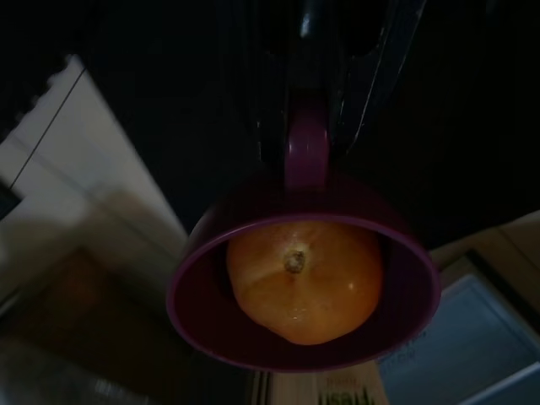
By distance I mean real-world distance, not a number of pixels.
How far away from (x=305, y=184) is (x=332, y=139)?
0.50 inches

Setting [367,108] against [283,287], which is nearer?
[367,108]

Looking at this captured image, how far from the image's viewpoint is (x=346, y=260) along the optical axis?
0.387 ft

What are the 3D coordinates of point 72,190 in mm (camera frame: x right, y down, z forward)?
(-413, -17, 720)

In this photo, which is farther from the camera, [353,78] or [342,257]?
[342,257]

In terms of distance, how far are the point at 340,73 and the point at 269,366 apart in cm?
12.0

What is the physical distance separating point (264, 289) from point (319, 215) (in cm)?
5.1

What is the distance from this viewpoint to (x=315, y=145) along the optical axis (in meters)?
0.075

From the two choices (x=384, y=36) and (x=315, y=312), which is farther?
(x=315, y=312)

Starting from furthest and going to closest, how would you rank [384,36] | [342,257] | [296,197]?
[342,257] → [296,197] → [384,36]

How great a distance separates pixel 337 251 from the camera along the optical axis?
0.386 ft

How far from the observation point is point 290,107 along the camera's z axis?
0.077 meters

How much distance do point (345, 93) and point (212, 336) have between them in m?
0.107

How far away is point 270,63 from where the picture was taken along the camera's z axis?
0.065 m

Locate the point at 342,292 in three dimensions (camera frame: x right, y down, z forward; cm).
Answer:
(2.5, 3.2, 11.9)

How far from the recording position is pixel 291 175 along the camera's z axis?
82mm

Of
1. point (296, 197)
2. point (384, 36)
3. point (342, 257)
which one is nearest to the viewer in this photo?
point (384, 36)

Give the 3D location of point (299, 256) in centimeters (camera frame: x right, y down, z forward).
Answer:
(1.0, 2.0, 11.8)

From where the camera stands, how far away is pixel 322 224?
120 millimetres

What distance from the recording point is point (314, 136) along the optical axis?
0.075m

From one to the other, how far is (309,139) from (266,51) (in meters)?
0.021

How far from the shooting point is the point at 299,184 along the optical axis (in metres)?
0.084

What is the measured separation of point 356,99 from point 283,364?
0.116 metres
